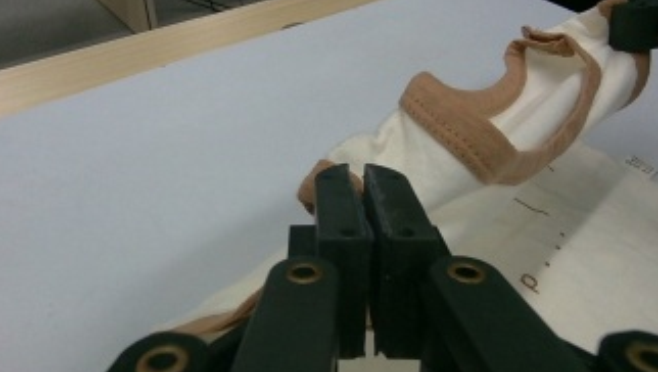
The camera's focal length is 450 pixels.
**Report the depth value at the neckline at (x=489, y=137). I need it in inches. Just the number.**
6.0

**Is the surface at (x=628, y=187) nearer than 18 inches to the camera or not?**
yes

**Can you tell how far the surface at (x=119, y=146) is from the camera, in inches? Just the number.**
10.4

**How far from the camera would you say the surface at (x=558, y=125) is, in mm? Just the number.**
190

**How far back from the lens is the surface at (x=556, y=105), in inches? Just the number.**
7.5

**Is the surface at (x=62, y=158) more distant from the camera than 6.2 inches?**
yes

